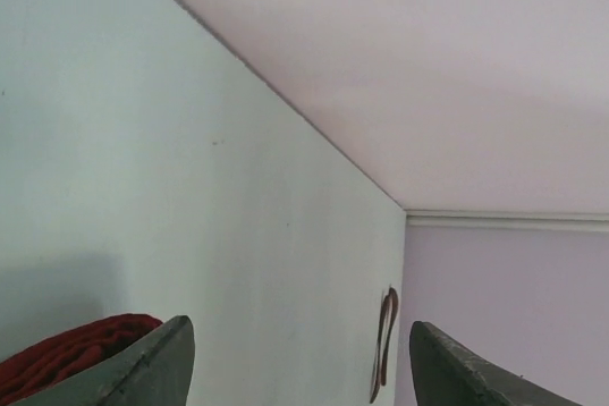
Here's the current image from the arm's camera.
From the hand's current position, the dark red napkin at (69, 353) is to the left.
